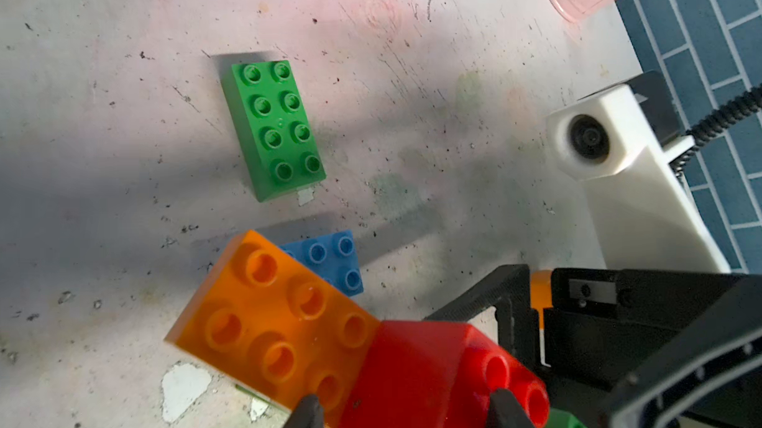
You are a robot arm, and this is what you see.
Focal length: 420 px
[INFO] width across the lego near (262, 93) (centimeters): 3.5
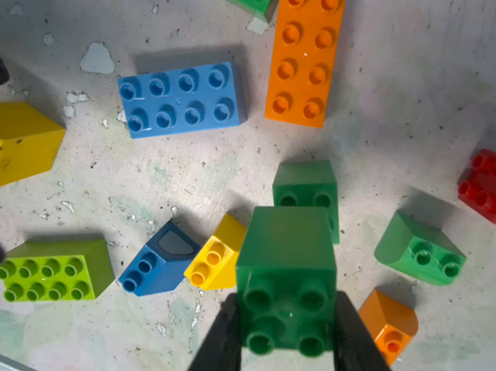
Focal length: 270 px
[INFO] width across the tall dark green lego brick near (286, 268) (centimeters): 3.0
